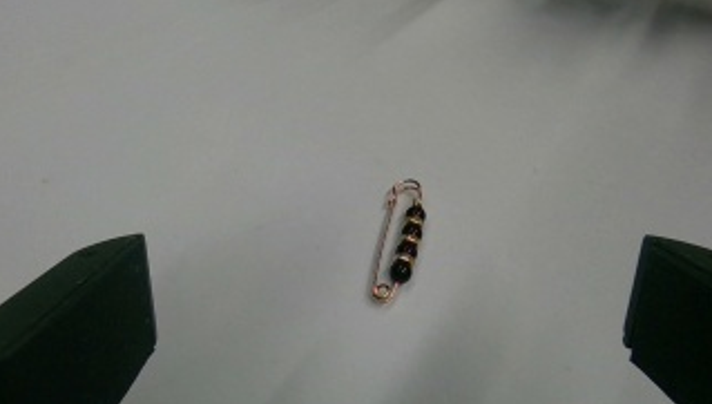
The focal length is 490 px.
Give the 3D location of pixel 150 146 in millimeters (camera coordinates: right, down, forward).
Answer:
(-82, -22, 191)

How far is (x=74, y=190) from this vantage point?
17.1 centimetres

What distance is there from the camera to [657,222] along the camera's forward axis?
8.10 inches

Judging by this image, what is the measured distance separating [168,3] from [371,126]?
0.445ft

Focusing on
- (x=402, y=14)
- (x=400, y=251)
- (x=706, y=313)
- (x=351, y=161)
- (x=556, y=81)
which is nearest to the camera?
(x=706, y=313)

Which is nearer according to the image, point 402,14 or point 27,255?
point 27,255

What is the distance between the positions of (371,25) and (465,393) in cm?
20.6

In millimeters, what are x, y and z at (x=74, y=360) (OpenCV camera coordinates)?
(-40, 23, 68)

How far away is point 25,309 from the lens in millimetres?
64

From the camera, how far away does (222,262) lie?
6.35 inches

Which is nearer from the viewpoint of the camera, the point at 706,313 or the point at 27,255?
the point at 706,313

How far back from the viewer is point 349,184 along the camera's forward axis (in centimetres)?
19.3

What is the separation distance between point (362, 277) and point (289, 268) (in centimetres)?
2.5

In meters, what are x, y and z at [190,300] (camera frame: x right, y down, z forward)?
(-0.052, 0.031, 0.151)

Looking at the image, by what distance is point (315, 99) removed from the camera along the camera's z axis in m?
0.225

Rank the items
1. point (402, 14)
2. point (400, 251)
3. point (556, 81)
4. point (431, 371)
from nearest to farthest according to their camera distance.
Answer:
point (431, 371)
point (400, 251)
point (556, 81)
point (402, 14)

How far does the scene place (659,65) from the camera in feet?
0.965

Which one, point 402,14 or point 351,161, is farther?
point 402,14

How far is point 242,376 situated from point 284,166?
0.086 meters

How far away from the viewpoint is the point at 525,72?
0.874 ft

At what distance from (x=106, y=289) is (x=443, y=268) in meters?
0.121

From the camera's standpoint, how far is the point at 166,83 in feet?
0.712

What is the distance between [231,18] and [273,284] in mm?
164
